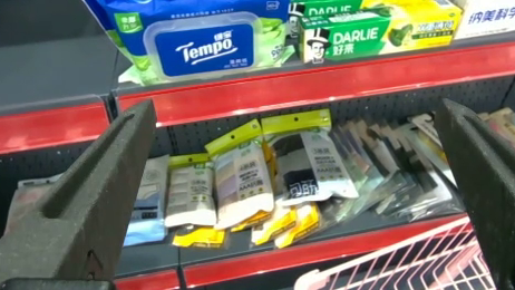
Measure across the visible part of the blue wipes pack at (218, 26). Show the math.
Physical span ~ 18.2 cm
Edge pixels: (109, 37), (286, 20)
Span in pixels = sqrt((286 - 109)**2 + (37 - 20)**2) = 178 px
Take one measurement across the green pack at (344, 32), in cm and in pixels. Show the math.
Physical span ~ 5.7 cm
Edge pixels: (342, 14), (348, 60)
Span in pixels = sqrt((348 - 342)**2 + (60 - 14)**2) = 46 px
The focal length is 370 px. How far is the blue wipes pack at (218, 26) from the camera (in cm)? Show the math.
Distance from the camera = focal length * physical span / span in pixels = 370 * 18.2 / 178 = 37.8 cm
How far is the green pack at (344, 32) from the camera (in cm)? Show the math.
Distance from the camera = focal length * physical span / span in pixels = 370 * 5.7 / 46 = 45.8 cm
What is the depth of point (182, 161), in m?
0.84
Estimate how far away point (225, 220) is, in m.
0.80
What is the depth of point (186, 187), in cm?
76.8
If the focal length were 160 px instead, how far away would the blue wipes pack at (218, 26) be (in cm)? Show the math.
Distance from the camera = focal length * physical span / span in pixels = 160 * 18.2 / 178 = 16.4 cm
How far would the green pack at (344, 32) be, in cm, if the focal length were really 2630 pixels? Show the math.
Distance from the camera = focal length * physical span / span in pixels = 2630 * 5.7 / 46 = 325.9 cm
